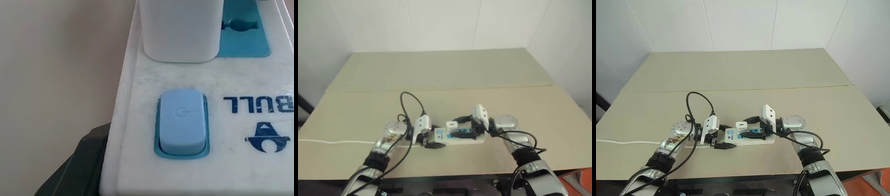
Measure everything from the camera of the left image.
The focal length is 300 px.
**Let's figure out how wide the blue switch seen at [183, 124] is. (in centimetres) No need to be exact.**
about 1 cm

